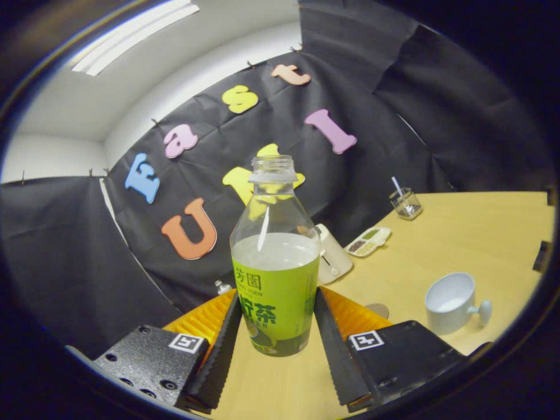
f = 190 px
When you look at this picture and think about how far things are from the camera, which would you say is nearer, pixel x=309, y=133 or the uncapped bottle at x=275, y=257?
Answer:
The uncapped bottle at x=275, y=257
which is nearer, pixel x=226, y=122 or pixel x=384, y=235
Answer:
Pixel x=384, y=235
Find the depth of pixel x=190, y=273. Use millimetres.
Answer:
Roughly 865 millimetres
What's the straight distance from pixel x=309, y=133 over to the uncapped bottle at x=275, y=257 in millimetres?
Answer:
Roughly 948 millimetres
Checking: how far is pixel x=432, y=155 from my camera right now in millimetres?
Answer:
Roughly 800 millimetres
